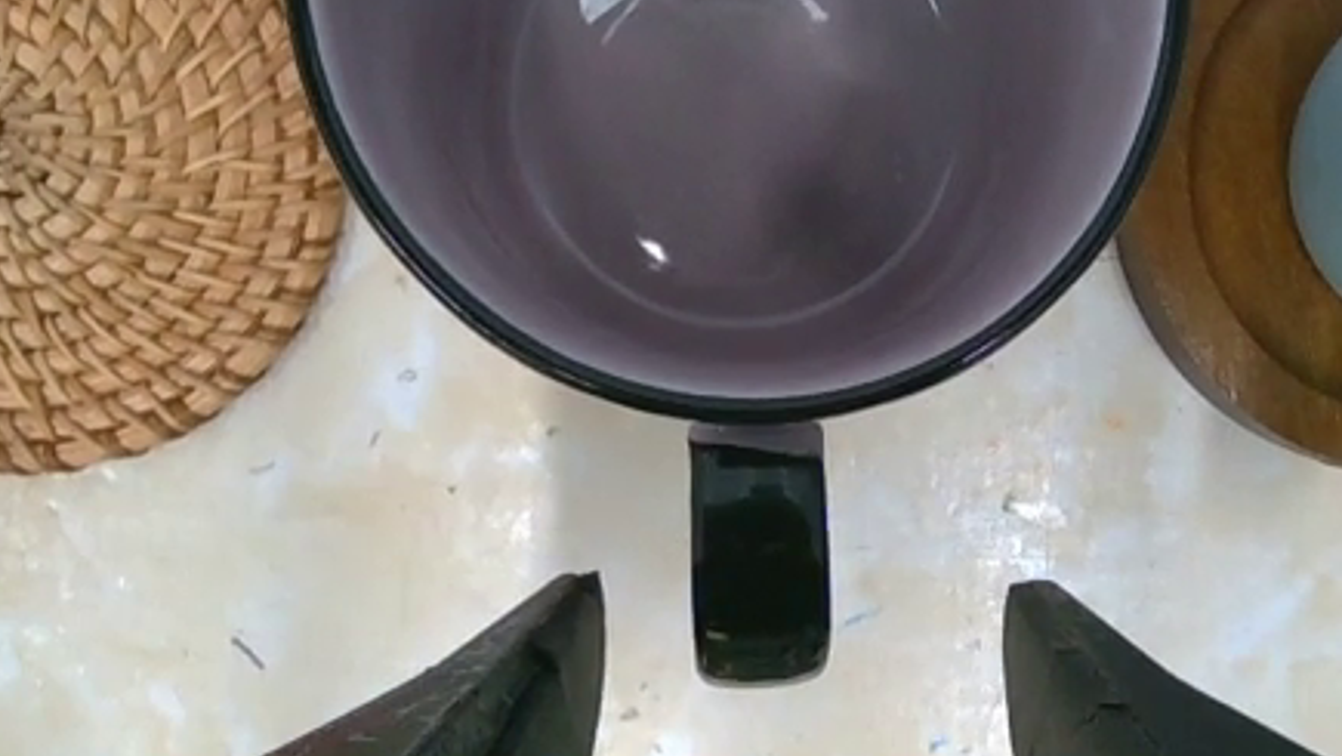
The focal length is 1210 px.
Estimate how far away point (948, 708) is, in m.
0.225
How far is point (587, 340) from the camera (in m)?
0.132
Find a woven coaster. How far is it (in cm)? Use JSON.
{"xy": [100, 199], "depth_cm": 19.8}
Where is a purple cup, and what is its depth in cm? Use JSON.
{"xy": [745, 23], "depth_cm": 19.0}
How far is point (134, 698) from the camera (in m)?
0.209
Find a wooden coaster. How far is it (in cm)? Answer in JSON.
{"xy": [1238, 300], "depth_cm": 21.5}
